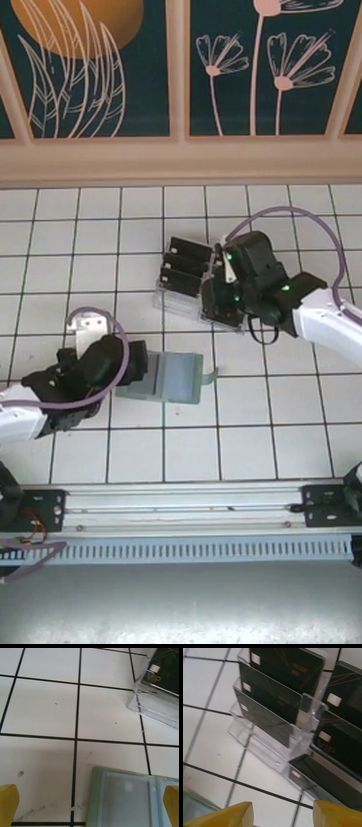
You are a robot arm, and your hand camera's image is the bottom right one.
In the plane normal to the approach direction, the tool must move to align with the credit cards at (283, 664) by 0.002 meters right and 0.075 meters up.
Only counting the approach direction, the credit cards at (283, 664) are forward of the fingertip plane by 0.102 meters.
